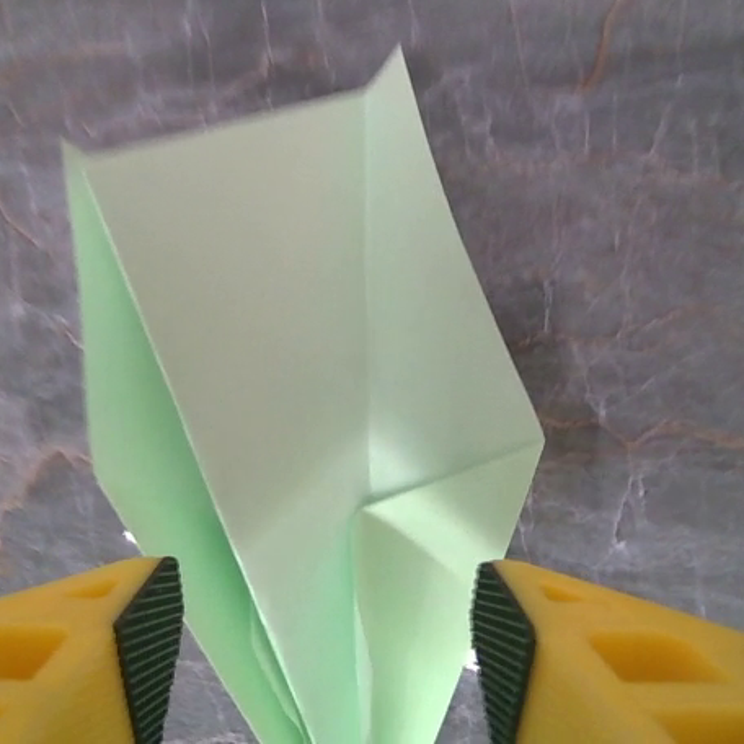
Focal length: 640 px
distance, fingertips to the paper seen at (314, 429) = 2 inches.
